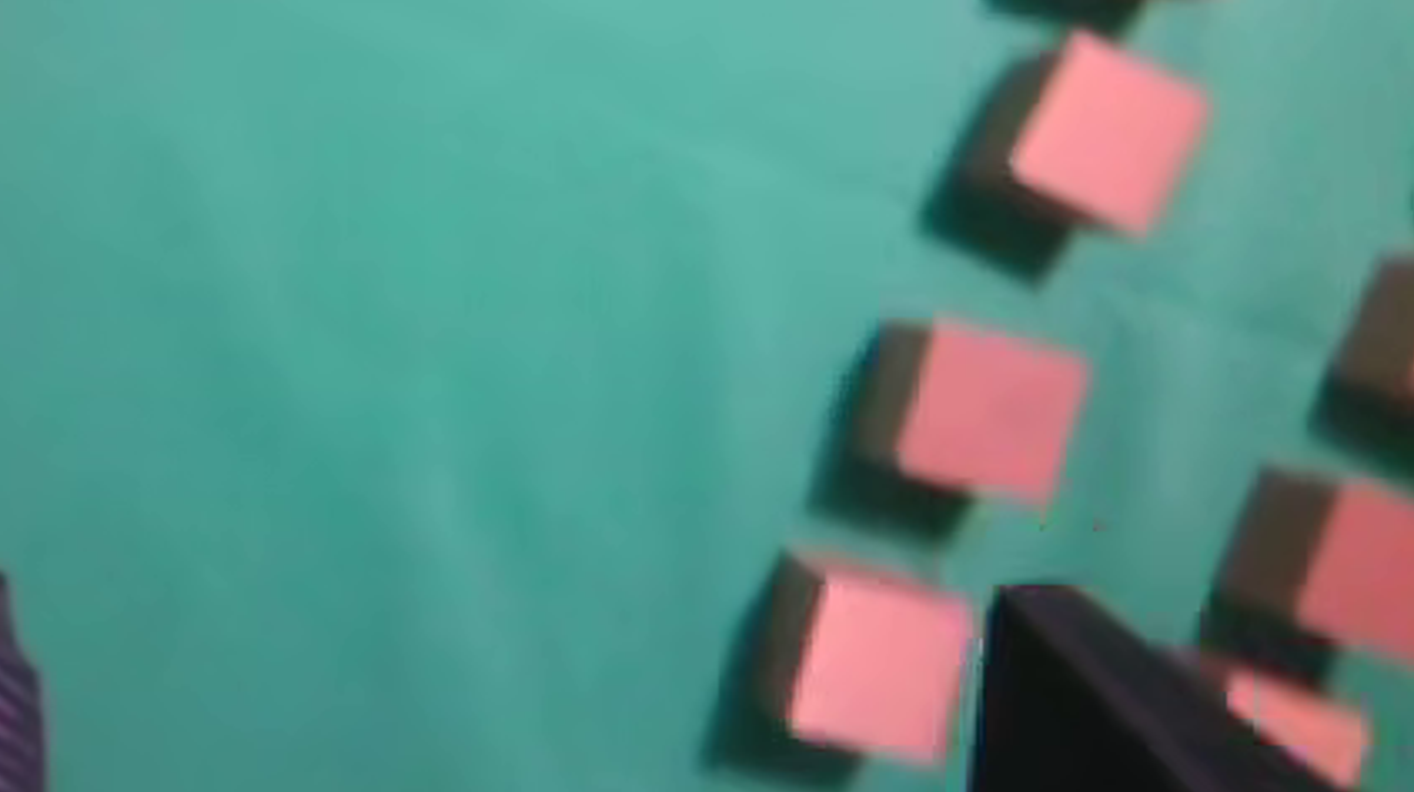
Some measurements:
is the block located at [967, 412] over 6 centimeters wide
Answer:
no
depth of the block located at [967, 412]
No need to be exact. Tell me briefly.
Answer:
It's 31 centimeters away.
